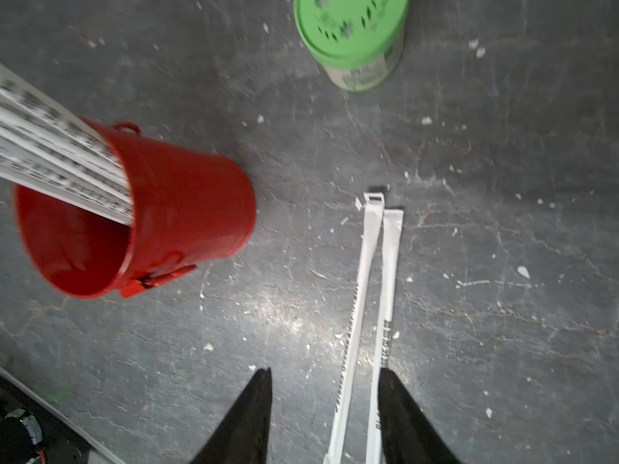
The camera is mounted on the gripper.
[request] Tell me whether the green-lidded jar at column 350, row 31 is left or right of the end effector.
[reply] right
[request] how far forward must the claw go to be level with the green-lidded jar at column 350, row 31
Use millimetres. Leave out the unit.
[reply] 123
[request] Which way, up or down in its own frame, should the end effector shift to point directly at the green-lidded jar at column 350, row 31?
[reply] up
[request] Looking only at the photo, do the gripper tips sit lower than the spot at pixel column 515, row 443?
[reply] no
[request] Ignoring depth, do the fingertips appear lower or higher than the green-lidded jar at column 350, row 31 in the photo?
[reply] lower
